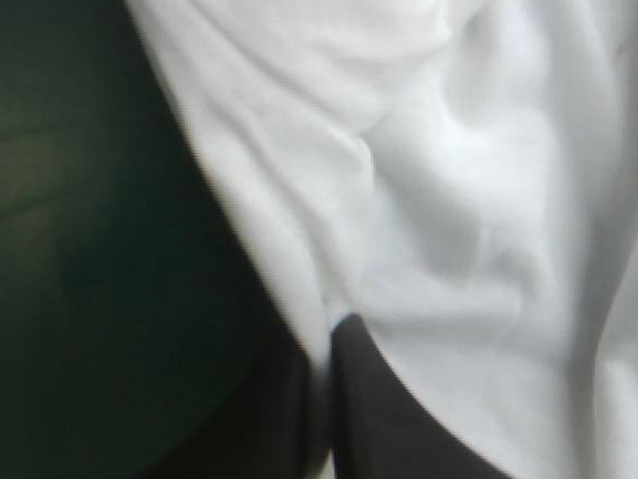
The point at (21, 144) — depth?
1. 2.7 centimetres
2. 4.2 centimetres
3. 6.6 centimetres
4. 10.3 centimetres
4
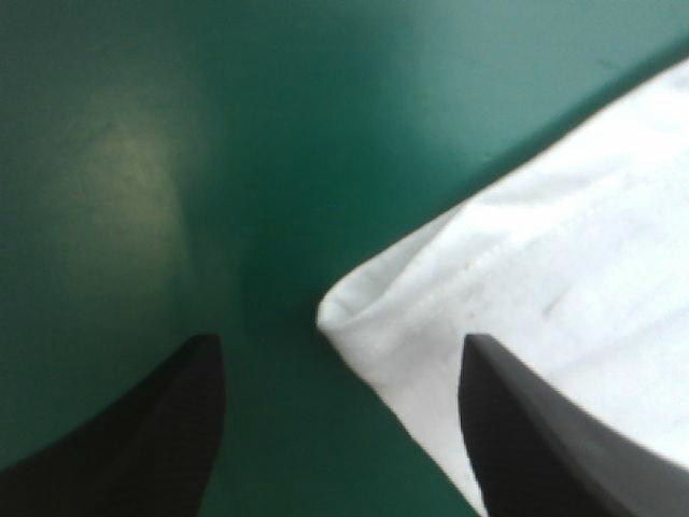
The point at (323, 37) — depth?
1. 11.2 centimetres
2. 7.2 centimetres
1
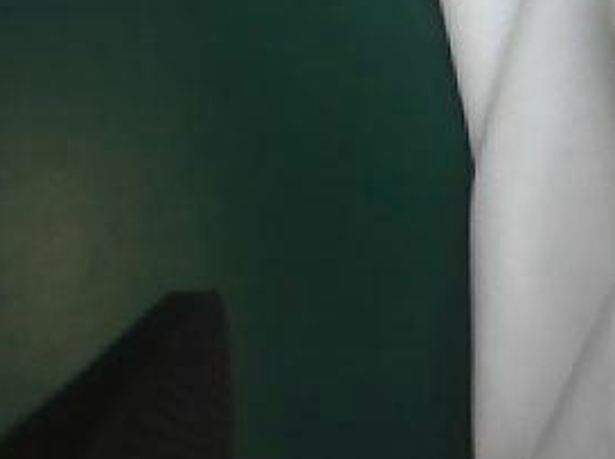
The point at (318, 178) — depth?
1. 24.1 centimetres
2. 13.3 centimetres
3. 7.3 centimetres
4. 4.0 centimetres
1
